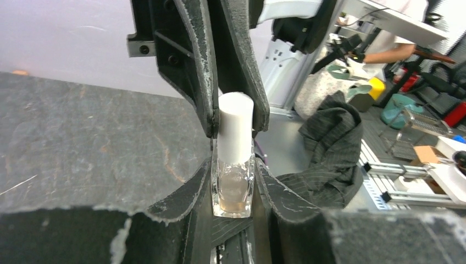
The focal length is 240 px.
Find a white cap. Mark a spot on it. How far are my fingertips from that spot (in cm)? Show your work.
Where the fingertips would meet: pixel (233, 162), depth ≈ 14.9 cm
White cap: pixel (235, 102), depth ≈ 9.9 cm
Ahead = object depth - fingertip depth = 9.9 - 14.9 = -5.0 cm
Right of the fingertips ≈ 0.1 cm
Down from the fingertips ≈ -3.1 cm
Total distance = √(ahead² + right² + down²) = √((-5.0)² + 0.1² + (-3.1)²) = 5.9 cm
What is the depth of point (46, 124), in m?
0.578
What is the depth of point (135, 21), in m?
0.149
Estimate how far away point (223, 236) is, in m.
0.461
